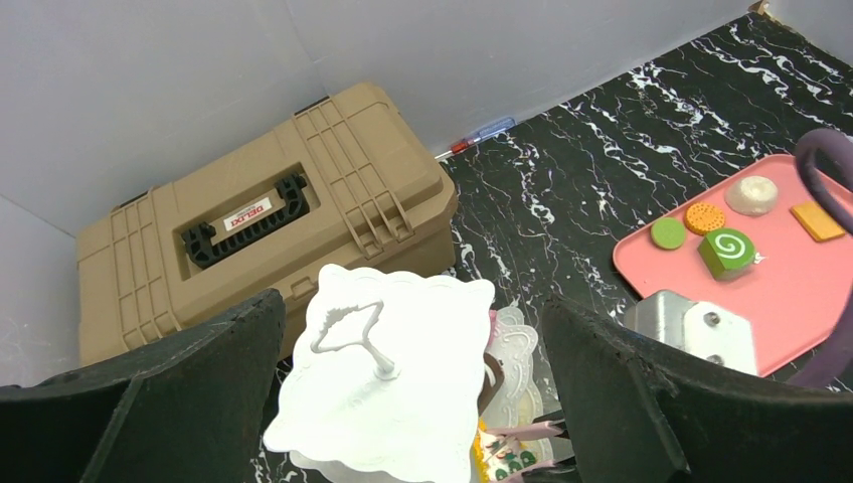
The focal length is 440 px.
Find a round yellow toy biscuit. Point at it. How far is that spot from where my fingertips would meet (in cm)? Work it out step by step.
Where the fingertips would meet: pixel (411, 297), depth: about 14.9 cm
Round yellow toy biscuit: pixel (703, 216), depth: about 58.5 cm
Ahead = object depth - fingertip depth = 58.5 - 14.9 = 43.6 cm
Right of the fingertips: about 38.9 cm
Down from the fingertips: about -5.7 cm
Distance = sqrt(ahead^2 + right^2 + down^2) = sqrt(43.6^2 + 38.9^2 + (-5.7)^2) = 58.7 cm
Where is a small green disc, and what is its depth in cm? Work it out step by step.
Pixel: (667, 228)
Edge pixels: (651, 233), (685, 233)
Apparent span = 685 - 651 = 34 px
Physical span: about 4.5 cm
Distance from the camera = focal length * physical span / apparent span = 440 * 4.5 / 34 = 58.2 cm
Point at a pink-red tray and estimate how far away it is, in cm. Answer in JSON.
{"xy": [789, 296], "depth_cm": 52.2}
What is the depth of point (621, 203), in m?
0.636
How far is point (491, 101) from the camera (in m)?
0.726
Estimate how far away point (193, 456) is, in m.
0.089
